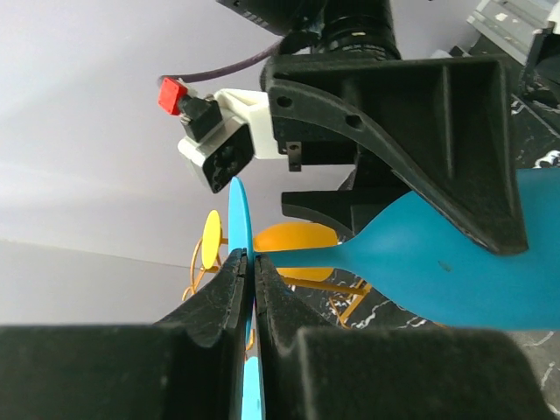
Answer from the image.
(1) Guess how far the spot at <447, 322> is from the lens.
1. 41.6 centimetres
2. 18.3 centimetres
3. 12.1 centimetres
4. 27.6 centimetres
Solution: 2.
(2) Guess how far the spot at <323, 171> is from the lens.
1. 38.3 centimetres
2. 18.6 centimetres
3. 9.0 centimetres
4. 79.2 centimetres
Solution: 4.
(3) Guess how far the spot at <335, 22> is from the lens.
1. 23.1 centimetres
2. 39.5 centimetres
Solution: 1.
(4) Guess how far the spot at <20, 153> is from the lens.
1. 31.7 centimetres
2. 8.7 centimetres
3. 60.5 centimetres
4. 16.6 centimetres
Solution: 3.
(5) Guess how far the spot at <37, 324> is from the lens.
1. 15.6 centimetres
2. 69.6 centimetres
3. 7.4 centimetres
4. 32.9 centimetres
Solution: 2.
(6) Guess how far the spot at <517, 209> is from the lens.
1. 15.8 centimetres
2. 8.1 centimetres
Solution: 1.
